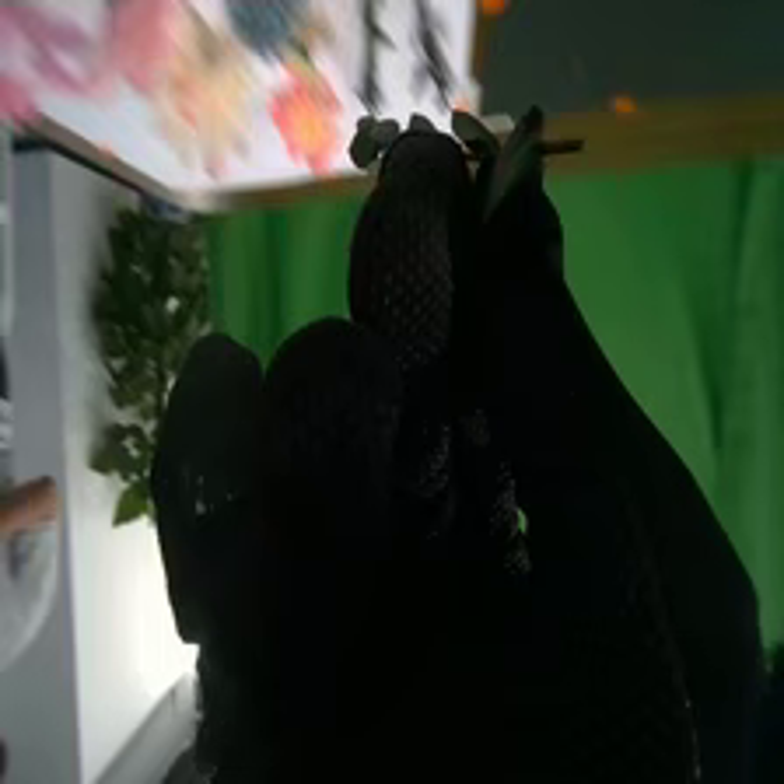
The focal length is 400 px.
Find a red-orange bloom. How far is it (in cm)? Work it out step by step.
Pixel: (306, 120)
Opposite edges: (274, 119), (341, 119)
Size in pixels = 341 − 274 = 67 px
True size ≈ 4.9 cm
Depth = focal length × true size / size in pixels = 400 × 4.9 / 67 = 29.3 cm
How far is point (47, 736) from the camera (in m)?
2.59
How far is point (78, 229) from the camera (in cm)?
254.8
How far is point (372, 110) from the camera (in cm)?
29.8
